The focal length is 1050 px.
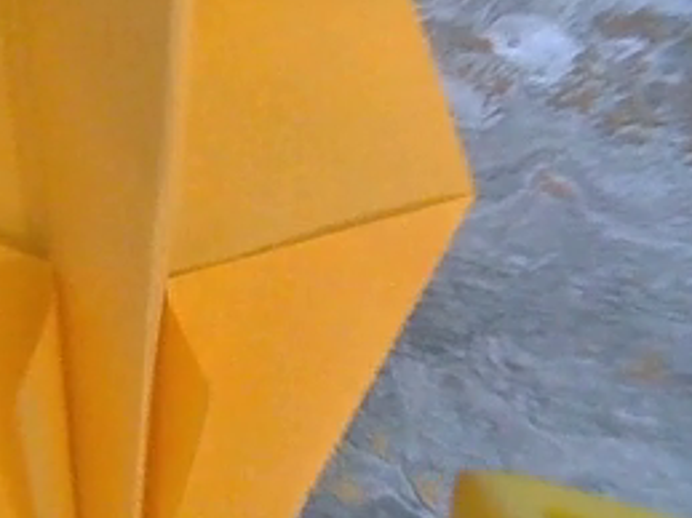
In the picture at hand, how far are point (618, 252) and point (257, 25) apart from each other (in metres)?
0.08

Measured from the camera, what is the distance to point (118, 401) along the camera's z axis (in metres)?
0.17

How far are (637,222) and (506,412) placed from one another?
0.147ft

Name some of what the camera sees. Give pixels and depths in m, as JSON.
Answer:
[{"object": "paper plane", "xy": [132, 193], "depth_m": 0.150}]

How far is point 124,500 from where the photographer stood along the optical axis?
17.3 cm

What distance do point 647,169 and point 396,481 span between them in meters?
0.08

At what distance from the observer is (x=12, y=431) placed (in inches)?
6.70

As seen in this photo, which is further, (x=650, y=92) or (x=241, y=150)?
(x=650, y=92)

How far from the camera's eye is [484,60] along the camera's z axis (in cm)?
20.7

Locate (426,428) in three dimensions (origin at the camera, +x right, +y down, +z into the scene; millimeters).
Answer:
(14, 32, 208)

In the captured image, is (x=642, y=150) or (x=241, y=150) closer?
(x=241, y=150)

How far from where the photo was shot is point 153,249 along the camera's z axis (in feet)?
0.51

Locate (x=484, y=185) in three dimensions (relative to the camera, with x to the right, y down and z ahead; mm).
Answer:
(26, -14, 208)

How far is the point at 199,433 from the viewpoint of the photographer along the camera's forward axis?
0.18 m

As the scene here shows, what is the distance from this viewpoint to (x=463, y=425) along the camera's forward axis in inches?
8.27

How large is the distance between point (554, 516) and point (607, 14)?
0.15 m

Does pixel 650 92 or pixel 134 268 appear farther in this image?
pixel 650 92

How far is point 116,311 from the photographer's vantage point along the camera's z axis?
164 millimetres
